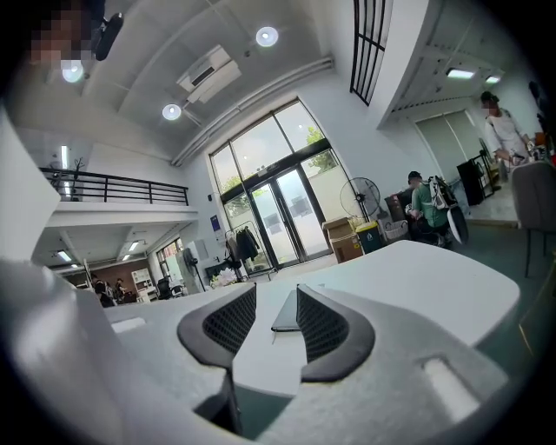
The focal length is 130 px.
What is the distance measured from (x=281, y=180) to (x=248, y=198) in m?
1.030

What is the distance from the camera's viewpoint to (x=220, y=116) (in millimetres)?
3132

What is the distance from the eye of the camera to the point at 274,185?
3.437 meters

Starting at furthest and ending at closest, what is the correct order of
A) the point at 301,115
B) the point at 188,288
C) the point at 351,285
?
the point at 188,288, the point at 301,115, the point at 351,285

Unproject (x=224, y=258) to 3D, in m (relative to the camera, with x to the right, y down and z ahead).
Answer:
(-1.480, 1.155, 3.636)

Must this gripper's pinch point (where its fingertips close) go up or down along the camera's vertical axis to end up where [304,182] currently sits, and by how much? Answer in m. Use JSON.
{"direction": "up", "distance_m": 0.974}

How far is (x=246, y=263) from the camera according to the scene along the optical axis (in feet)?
12.440

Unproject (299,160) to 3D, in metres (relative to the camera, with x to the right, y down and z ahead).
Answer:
(0.614, -1.492, 3.135)

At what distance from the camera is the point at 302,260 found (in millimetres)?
3197

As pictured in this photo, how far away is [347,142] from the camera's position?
2.494 metres

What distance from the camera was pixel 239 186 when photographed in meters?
3.756

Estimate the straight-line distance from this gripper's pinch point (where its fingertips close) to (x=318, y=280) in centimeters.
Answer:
53.3

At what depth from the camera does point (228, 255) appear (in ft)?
11.722

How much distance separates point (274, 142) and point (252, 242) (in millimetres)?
2820

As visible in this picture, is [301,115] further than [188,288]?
No

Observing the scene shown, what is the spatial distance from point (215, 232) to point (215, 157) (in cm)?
263.8

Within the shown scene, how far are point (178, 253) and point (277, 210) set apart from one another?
3.647 m

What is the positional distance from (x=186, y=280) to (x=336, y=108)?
671.1cm

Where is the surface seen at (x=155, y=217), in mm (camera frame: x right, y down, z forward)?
(-3162, -40, 2759)

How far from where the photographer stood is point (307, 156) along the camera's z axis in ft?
10.059

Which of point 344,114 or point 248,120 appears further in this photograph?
point 248,120

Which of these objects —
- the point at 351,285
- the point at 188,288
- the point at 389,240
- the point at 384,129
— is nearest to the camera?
the point at 351,285

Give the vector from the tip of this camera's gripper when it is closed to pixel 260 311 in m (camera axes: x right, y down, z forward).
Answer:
(-0.051, 0.311, 0.348)

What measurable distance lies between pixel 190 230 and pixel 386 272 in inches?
200.97

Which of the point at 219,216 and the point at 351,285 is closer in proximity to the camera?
the point at 351,285

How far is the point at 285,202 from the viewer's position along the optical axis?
10.975 feet

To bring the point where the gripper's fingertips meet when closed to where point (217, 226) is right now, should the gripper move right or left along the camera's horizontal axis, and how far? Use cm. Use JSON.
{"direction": "left", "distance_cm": 170.2}
